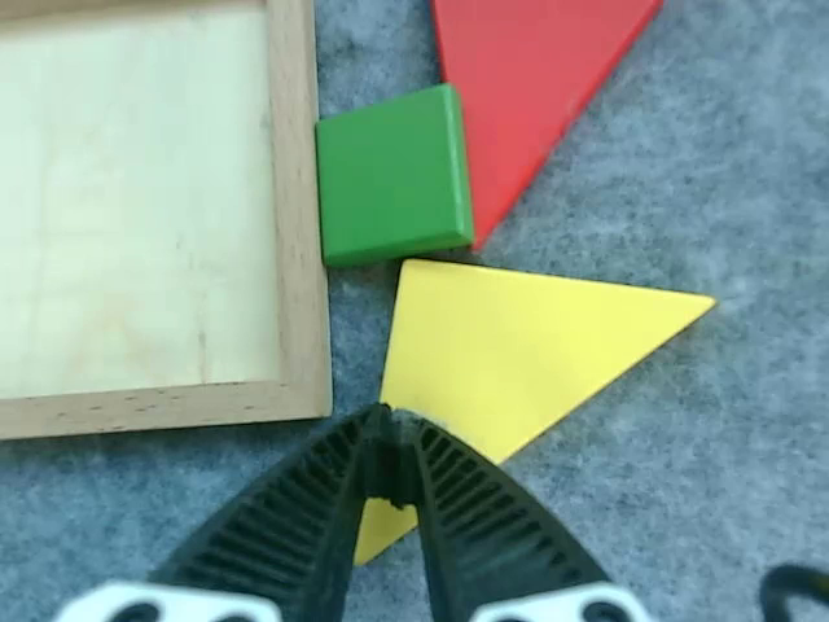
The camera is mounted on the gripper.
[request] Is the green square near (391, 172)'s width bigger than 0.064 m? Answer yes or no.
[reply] No.
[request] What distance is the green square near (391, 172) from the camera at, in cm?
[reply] 13.2 cm.
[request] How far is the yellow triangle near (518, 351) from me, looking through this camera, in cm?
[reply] 12.5 cm.
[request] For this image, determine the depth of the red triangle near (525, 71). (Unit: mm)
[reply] 135 mm.
